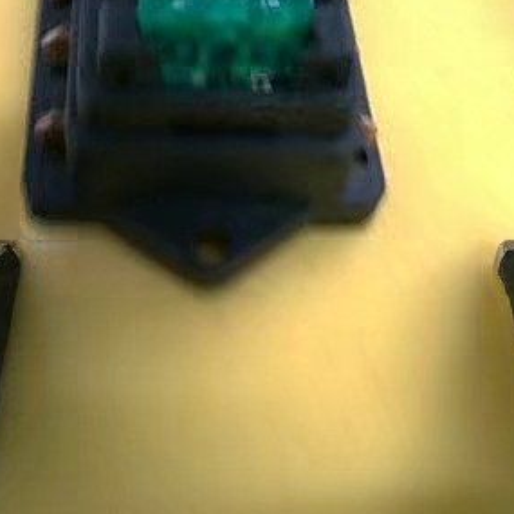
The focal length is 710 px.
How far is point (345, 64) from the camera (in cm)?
9.1
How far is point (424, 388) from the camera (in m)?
0.10
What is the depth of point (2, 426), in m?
0.09
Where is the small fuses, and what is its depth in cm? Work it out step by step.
Position in the image: (222, 27)
Opposite edges: (141, 35), (309, 32)
Span in pixels = sqrt((309 - 141)^2 + (35 - 32)^2) = 168 px
Physical span ≈ 2.1 cm
Distance = focal length * physical span / span in pixels = 710 * 2.1 / 168 = 8.9 cm
